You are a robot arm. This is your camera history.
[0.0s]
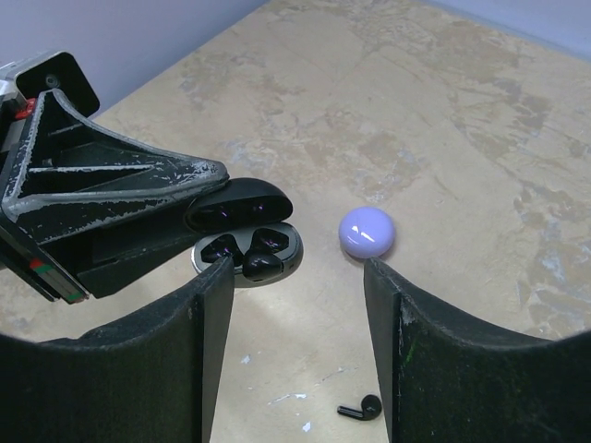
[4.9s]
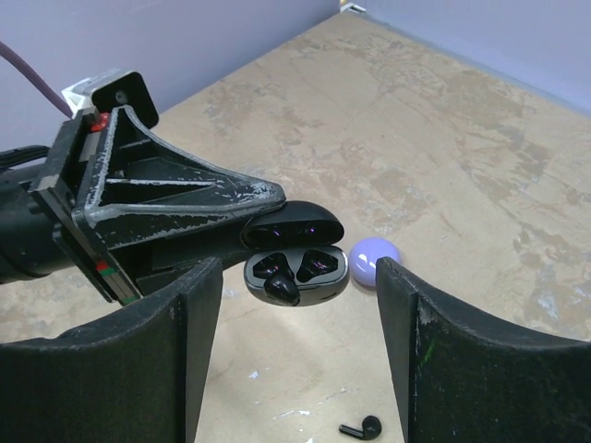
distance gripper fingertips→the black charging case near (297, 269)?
Close to 0.016 m.

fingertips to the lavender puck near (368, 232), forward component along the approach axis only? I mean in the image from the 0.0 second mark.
0.113 m more.

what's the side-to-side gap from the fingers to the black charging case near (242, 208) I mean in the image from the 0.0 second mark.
0.024 m left, roughly.

